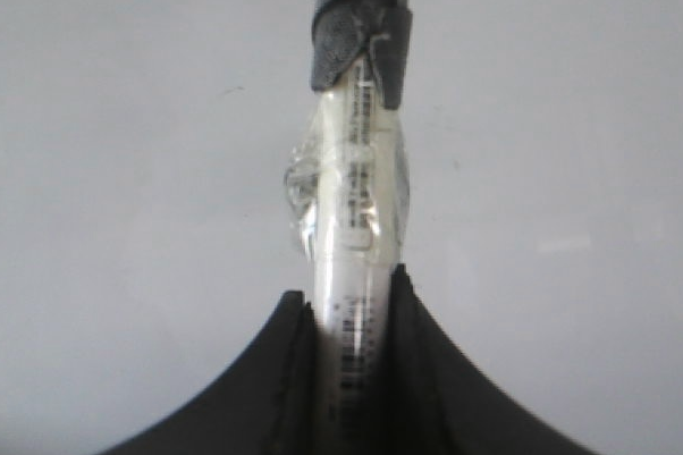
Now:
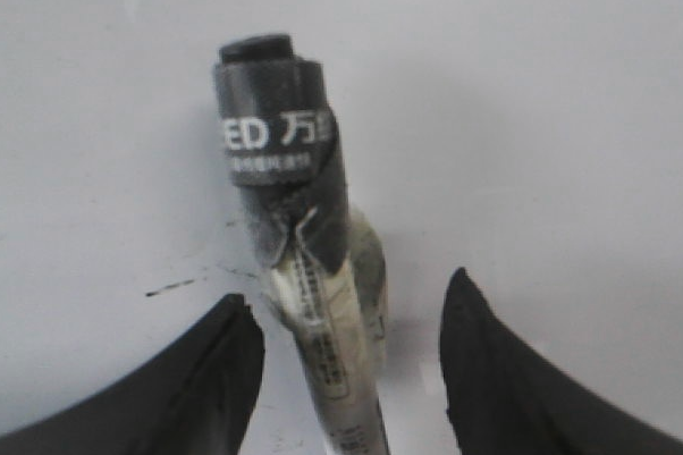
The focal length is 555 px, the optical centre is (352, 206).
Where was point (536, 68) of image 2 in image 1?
out of view
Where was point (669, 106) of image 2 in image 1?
out of view
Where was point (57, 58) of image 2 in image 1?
out of view
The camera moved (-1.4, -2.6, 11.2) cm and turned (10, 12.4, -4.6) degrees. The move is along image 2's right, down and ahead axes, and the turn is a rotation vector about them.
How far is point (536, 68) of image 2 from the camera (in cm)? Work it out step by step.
Match in image 1: out of view, so can't triangulate
Estimated depth ≈ 13.2 cm
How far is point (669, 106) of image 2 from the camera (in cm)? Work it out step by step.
Match in image 1: out of view, so can't triangulate
Estimated depth ≈ 14.1 cm
